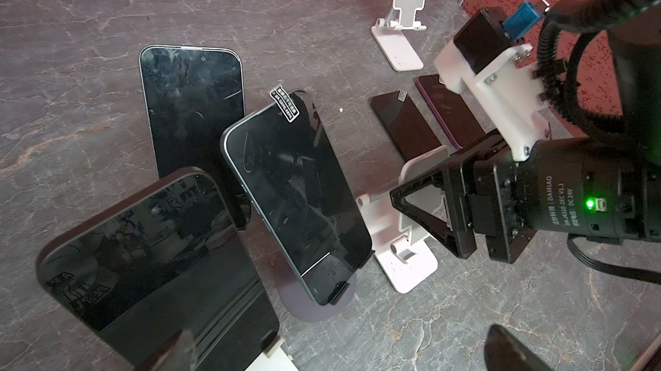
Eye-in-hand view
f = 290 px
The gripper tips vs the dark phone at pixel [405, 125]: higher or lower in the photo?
lower
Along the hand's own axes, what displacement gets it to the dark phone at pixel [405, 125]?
right: 105 mm; down: 47 mm; forward: 369 mm
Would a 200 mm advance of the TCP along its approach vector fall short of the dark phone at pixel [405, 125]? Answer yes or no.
yes
